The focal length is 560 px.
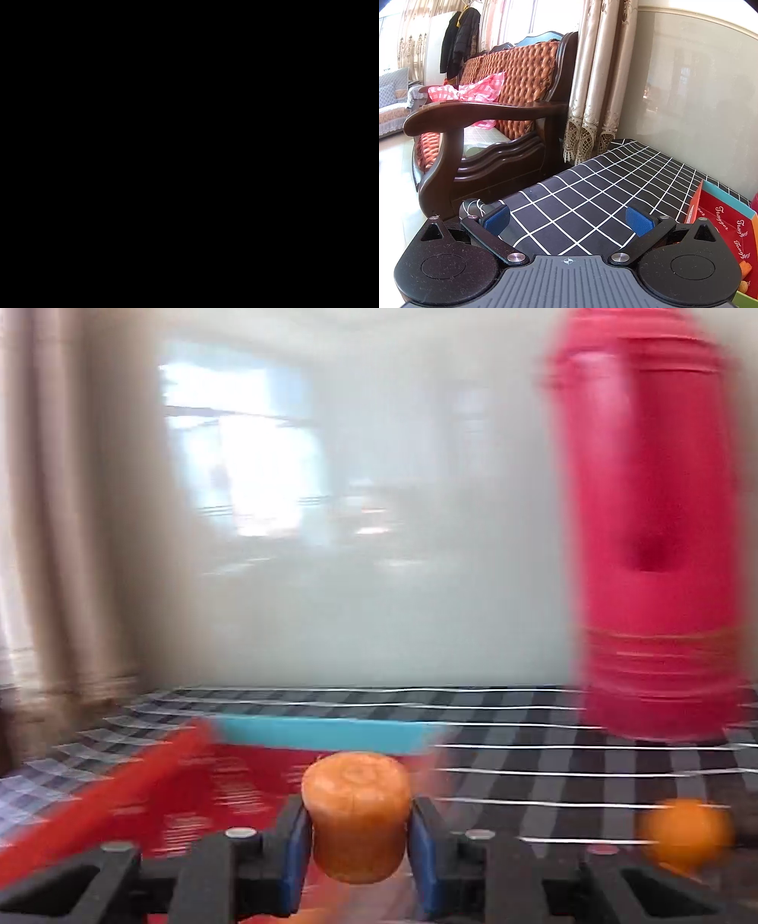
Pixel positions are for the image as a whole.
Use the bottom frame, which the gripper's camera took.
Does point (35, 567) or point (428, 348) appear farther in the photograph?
point (35, 567)

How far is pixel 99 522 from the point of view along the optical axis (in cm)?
66.6

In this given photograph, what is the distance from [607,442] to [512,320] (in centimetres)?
22.9

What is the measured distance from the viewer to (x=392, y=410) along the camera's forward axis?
53.7cm

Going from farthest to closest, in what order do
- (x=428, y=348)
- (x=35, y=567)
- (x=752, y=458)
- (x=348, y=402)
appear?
(x=35, y=567), (x=348, y=402), (x=428, y=348), (x=752, y=458)

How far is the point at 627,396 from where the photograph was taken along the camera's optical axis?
30.0 cm

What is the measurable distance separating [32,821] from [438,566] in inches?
16.73

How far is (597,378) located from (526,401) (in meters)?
0.18

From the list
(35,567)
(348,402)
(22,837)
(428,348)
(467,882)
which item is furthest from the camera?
(35,567)

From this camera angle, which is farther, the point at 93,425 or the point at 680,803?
the point at 93,425

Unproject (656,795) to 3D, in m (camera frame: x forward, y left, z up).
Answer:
(0.292, -0.165, -0.101)

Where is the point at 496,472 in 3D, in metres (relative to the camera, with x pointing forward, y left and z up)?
(0.512, -0.110, 0.135)

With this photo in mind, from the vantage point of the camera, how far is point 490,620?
21.21 inches

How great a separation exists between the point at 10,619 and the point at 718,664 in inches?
28.90

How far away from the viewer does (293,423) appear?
57.9 cm

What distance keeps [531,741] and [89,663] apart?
1.766ft

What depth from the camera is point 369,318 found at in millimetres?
525

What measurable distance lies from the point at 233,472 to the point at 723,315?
0.54 meters

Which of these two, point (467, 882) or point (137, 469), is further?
point (137, 469)

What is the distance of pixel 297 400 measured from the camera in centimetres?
57.3

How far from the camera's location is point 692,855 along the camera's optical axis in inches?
8.13

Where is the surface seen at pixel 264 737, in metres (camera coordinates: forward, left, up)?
(0.353, 0.073, -0.078)

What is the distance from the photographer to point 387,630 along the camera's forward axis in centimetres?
58.2
